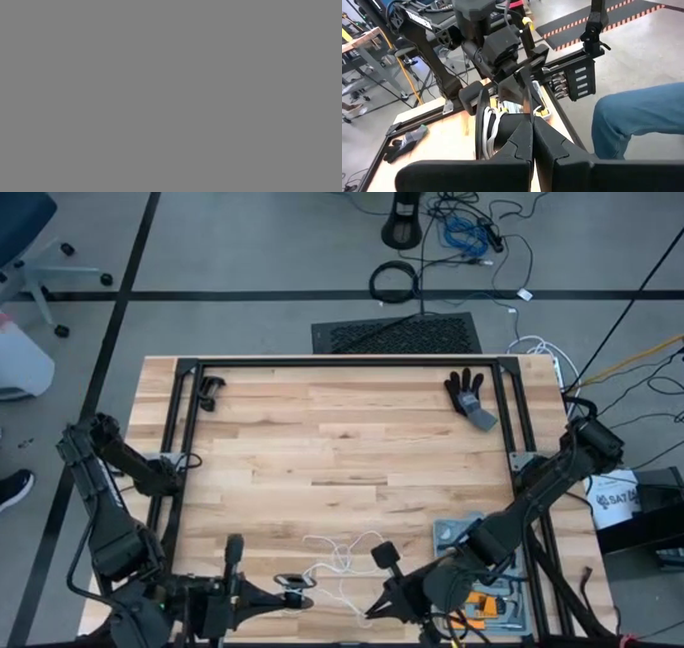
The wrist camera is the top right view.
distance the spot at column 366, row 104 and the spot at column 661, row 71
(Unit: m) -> 4.2 meters
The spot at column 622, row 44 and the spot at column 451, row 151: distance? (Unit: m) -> 2.1 meters
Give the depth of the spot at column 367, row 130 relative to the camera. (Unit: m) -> 2.4 meters
